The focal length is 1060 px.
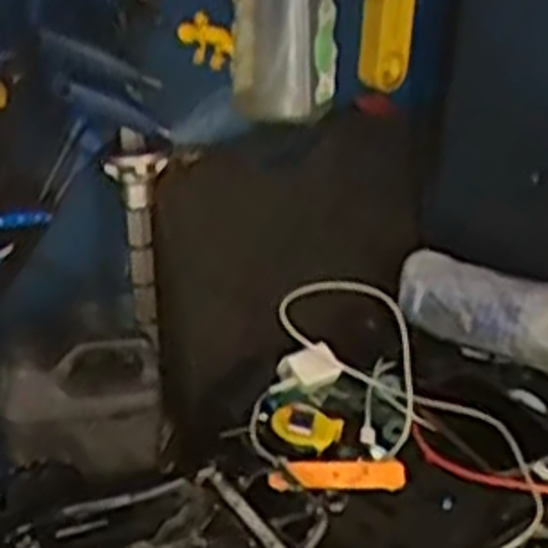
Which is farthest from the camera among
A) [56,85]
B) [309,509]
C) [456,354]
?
[456,354]

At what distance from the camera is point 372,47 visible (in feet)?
3.407

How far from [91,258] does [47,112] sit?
0.543 ft

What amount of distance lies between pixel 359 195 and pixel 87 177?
11.07 inches

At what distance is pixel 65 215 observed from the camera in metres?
0.864

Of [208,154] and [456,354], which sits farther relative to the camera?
[456,354]

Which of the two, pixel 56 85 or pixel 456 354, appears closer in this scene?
pixel 56 85

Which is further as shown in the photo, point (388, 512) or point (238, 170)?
point (238, 170)

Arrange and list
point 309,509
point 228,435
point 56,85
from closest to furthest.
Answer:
point 56,85 → point 309,509 → point 228,435

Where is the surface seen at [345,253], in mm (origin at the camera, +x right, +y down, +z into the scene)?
(67, -20, 1009)

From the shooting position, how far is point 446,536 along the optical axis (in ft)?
2.774

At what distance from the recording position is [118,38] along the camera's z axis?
682 millimetres

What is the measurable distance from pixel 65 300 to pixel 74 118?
192mm

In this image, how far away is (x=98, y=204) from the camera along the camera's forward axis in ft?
2.821

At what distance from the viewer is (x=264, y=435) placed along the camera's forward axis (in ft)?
3.098

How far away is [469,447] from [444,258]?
8.77 inches

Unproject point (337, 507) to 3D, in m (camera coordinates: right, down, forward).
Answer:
(0.052, 0.191, 0.867)

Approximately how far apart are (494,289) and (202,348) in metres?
0.290

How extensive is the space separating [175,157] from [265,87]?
28.9cm

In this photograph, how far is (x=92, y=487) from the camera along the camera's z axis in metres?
0.861

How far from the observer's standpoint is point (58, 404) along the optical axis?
826mm

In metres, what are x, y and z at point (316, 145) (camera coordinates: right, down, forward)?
(0.037, -0.113, 0.935)

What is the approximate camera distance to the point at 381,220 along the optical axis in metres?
1.039
